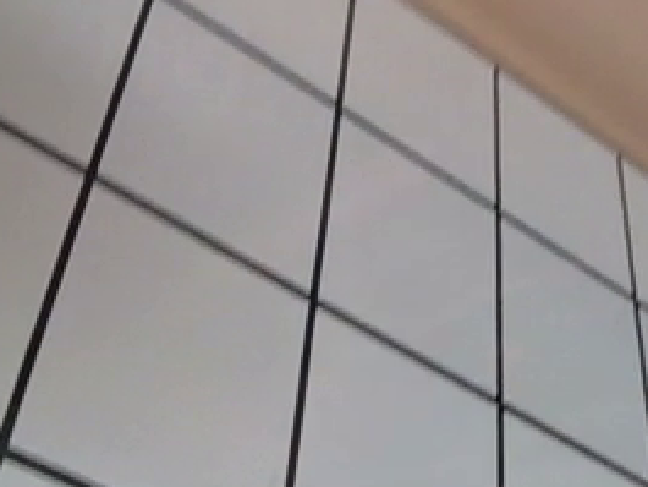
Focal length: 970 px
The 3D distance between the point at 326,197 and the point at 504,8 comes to 21 cm.
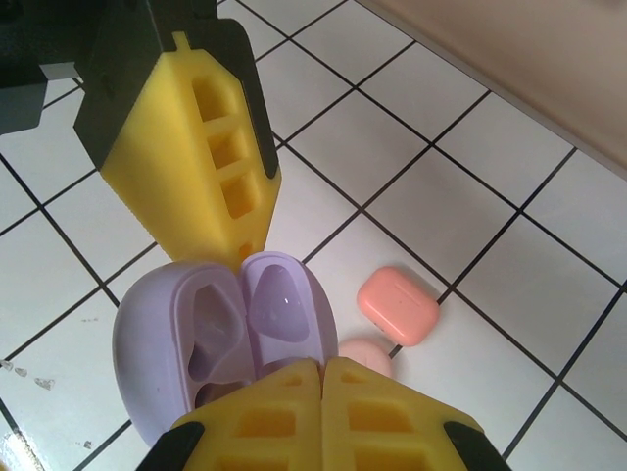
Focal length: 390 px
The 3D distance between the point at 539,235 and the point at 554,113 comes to 15 cm.
